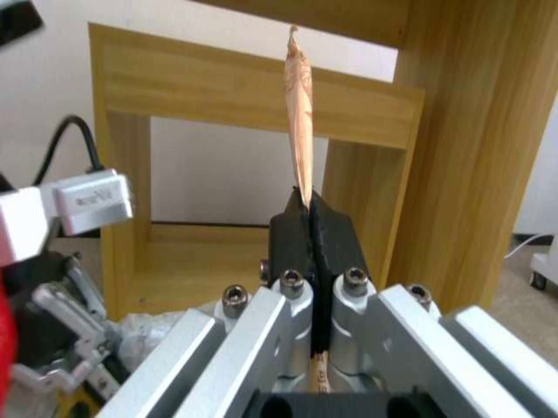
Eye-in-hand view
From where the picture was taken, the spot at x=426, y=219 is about six hundred seventy-three millimetres away.
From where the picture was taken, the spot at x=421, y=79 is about six hundred seventy-nine millimetres away.
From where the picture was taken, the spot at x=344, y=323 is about ninety-one millimetres away.
